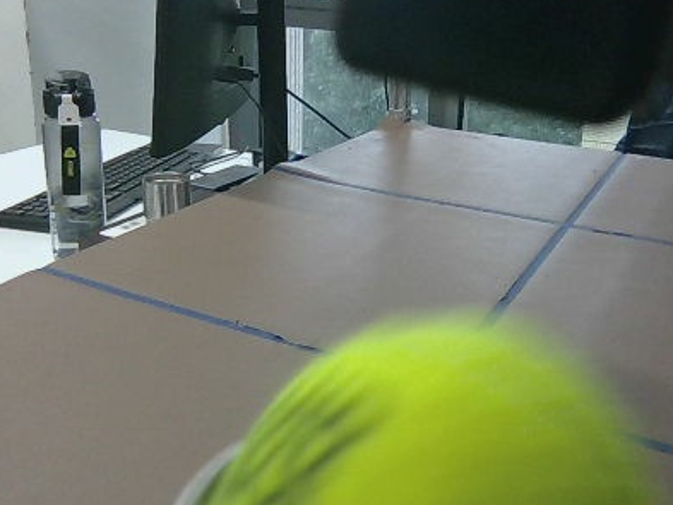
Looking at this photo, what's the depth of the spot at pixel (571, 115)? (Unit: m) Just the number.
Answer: 0.068
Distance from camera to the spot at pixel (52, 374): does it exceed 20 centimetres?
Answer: Yes
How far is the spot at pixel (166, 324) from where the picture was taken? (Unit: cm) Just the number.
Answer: 65.3
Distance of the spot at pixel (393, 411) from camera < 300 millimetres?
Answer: Yes
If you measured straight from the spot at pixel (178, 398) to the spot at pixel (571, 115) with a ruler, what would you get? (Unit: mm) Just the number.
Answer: 509
